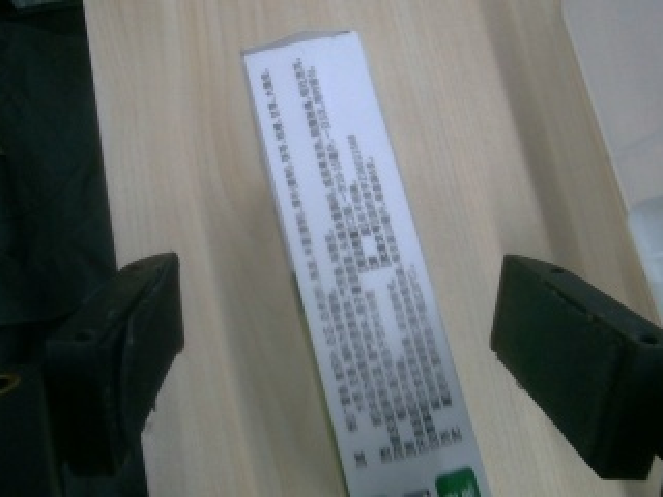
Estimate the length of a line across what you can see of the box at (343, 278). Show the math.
Actual span ≈ 2.7 cm
Edges: (299, 290), (423, 258)
Span in the image = √((423 - 299)² + (290 - 258)²) = 128 px
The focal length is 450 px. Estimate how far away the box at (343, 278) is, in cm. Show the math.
Distance from the camera = focal length · actual span / span in the image = 450 · 2.7 / 128 = 9.5 cm
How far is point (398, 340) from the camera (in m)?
0.092
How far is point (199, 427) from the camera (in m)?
0.182
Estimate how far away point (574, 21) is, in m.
0.202
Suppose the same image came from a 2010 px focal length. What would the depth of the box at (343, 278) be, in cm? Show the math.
Distance from the camera = focal length · actual span / span in the image = 2010 · 2.7 / 128 = 42.4 cm
